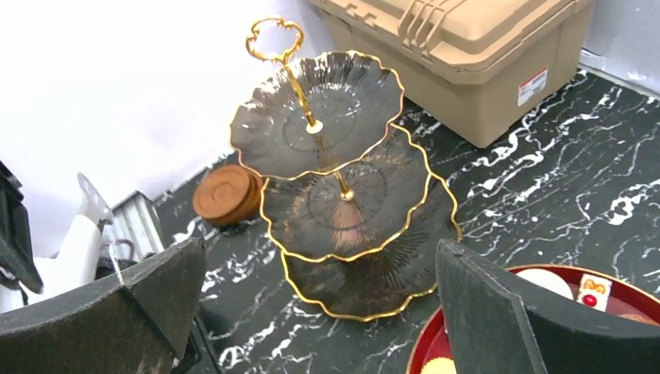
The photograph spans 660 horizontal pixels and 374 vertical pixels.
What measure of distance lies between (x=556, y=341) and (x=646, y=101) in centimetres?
66.1

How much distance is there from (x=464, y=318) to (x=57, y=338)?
0.096m

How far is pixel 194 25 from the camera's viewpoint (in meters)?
0.712

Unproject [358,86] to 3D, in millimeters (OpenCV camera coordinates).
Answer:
(28, -98, 404)

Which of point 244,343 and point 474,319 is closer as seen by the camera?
point 474,319

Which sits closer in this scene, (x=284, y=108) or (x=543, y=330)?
(x=543, y=330)

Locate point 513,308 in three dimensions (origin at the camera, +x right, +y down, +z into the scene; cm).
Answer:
(3.8, 2.5, 8.2)

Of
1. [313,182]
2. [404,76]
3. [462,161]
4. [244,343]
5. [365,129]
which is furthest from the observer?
[404,76]

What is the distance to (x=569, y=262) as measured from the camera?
47.4 centimetres

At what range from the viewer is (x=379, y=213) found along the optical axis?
18.03 inches

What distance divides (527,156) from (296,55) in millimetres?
496

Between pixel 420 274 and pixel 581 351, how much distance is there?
470 millimetres

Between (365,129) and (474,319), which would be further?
(365,129)

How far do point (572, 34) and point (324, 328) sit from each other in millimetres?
512

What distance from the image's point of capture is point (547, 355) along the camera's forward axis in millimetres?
69

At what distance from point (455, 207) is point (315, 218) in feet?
0.610

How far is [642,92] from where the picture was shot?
1.887ft

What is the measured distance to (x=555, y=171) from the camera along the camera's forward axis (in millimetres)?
551

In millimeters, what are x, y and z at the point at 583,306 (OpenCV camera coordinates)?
(52, 24, 81)

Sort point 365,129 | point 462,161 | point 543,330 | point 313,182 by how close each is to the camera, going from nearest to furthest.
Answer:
point 543,330
point 365,129
point 313,182
point 462,161

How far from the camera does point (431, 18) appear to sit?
19.17 inches

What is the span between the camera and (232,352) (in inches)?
22.02

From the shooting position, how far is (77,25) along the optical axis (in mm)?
624
